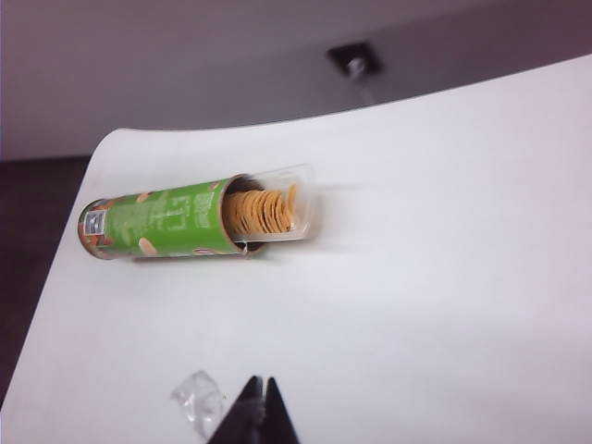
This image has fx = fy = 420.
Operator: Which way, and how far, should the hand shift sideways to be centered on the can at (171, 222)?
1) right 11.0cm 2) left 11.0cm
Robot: 2
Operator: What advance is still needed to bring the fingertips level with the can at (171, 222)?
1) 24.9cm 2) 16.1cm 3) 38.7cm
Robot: 1
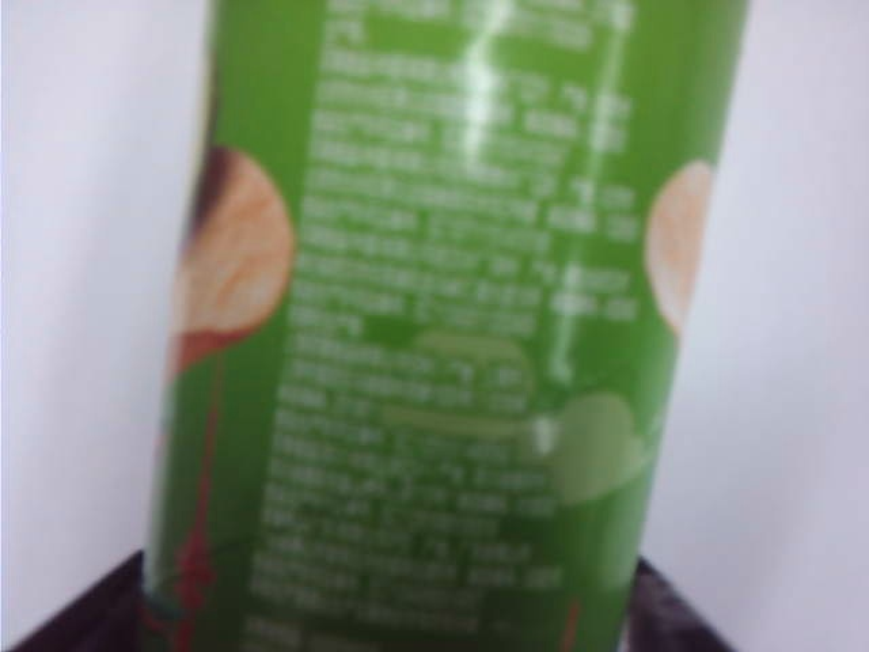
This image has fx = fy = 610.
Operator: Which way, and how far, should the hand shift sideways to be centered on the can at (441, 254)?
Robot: right 0.9cm
